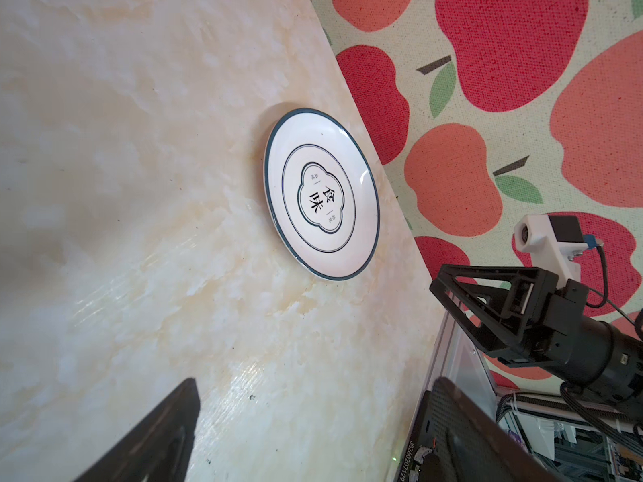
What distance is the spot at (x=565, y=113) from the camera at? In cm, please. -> ~33.3 centimeters.
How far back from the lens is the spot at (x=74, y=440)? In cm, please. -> ~14.5 centimeters.
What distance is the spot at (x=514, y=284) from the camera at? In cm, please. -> ~24.0 centimeters.
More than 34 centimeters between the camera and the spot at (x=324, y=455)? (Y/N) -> N.
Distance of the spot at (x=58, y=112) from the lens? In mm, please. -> ~158 millimeters.
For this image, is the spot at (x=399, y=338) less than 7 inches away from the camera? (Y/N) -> N.
